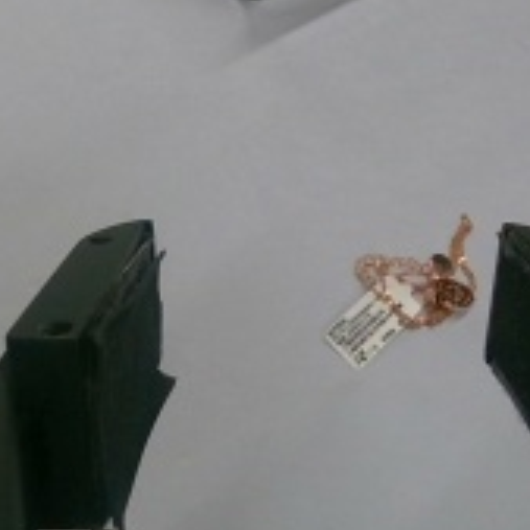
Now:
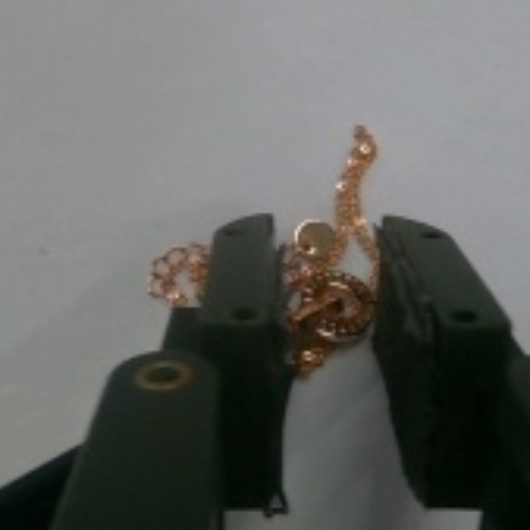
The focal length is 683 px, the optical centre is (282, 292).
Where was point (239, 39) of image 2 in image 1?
[406, 166]
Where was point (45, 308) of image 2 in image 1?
[304, 273]
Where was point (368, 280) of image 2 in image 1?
[472, 290]
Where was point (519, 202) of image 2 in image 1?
out of view
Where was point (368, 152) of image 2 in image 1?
[468, 226]
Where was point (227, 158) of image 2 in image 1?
[398, 220]
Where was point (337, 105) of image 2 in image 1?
[455, 204]
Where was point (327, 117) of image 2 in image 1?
[450, 209]
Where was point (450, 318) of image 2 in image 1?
on the gripper
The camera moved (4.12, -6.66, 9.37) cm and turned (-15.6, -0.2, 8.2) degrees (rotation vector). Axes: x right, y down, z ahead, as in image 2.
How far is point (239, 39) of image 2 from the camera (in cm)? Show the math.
Match in image 1: (406, 166)
Lens distortion: small
Without the rotation = (406, 166) rotated by (15.6, 0.2, -8.2) degrees = (385, -61)
Disparity in x = 385 - 239 = 146 px
Pixels from centre = 385 - 282 = 103 px
Depth = (focal length · move right - pixels from centre · move ahead) / disparity = (683 · 4.12 - 103 · 9.37) / 146 = (2813.96 - 965.11) / 146 = 1848.85 / 146 = 12.7 cm
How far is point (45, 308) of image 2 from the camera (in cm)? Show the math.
Match in image 1: (304, 273)
Lens distortion: small
Without the rotation = (304, 273) rotated by (15.6, 0.2, -8.2) degrees = (291, 78)
Disparity in x = 291 - 45 = 246 px
Pixels from centre = 291 - 282 = 9 px
Depth = (focal length · move right - pixels from centre · move ahead) / disparity = (683 · 4.12 - 9 · 9.37) / 246 = (2813.96 - 84.33) / 246 = 2729.63 / 246 = 11.1 cm
